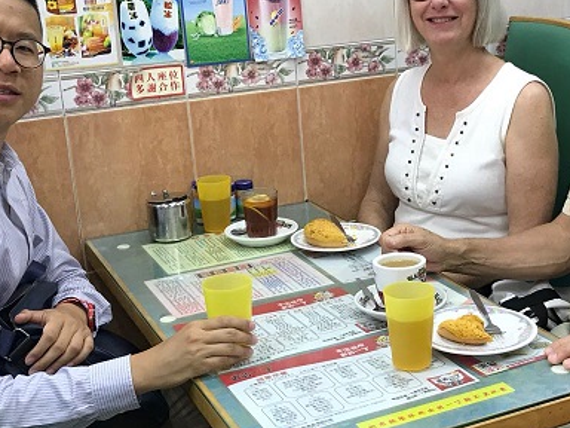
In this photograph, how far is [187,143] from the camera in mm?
2235

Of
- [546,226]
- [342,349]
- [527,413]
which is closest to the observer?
[527,413]

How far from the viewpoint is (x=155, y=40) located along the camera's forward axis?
7.05 ft

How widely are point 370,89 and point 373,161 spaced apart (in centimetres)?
19

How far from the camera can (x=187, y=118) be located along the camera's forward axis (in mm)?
2220

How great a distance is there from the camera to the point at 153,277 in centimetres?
185

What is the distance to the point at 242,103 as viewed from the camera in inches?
89.0

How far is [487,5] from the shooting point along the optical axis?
207 centimetres

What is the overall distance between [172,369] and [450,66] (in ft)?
3.61

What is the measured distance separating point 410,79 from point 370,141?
23cm

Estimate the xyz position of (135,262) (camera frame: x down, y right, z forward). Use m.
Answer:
(0.10, -0.31, 1.96)

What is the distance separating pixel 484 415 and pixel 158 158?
123 cm

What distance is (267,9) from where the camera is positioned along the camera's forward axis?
2224mm

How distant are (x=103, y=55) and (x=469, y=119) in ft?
2.78

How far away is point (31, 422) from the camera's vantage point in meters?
1.37

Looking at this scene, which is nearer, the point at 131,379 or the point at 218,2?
the point at 131,379

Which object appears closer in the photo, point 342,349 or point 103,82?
point 342,349

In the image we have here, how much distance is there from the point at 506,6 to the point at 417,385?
1500mm

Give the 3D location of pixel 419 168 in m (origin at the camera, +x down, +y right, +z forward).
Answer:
(-0.11, 0.32, 2.13)

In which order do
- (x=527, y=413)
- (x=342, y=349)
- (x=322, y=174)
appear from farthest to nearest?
(x=322, y=174), (x=342, y=349), (x=527, y=413)

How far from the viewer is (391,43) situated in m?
2.36

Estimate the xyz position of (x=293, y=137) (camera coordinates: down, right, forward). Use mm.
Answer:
(-195, 22, 2330)
